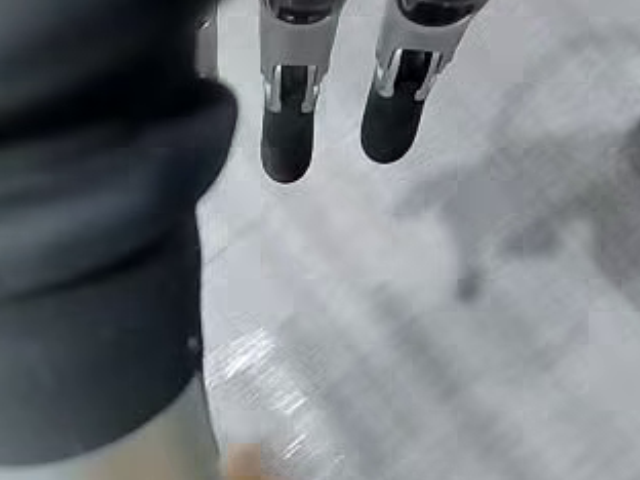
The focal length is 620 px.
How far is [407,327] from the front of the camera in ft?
1.801

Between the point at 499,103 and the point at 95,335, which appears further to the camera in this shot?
the point at 499,103

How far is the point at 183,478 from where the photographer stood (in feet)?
0.259

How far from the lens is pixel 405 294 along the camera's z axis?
0.551 meters

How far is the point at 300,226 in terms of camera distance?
1.866 ft

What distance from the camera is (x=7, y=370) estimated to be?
0.061 metres

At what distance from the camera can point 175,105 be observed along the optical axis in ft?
0.202

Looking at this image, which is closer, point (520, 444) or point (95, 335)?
point (95, 335)

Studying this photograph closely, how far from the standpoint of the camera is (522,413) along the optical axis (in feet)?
1.749

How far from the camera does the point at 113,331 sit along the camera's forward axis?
63 mm

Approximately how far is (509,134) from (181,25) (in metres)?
0.516

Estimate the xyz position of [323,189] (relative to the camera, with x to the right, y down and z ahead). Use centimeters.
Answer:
(0.1, -4.5, 56.6)

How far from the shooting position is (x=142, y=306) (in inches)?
2.55

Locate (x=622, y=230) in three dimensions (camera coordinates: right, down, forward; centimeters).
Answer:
(23.7, -0.6, 52.6)

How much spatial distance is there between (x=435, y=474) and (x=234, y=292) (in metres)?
0.239

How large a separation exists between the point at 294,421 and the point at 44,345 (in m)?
0.524

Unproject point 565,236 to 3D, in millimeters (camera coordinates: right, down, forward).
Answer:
(197, -2, 534)

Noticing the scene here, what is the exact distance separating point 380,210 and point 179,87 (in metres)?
0.500

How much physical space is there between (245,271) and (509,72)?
0.283m

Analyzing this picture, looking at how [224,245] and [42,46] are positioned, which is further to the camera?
[224,245]

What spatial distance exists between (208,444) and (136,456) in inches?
0.51
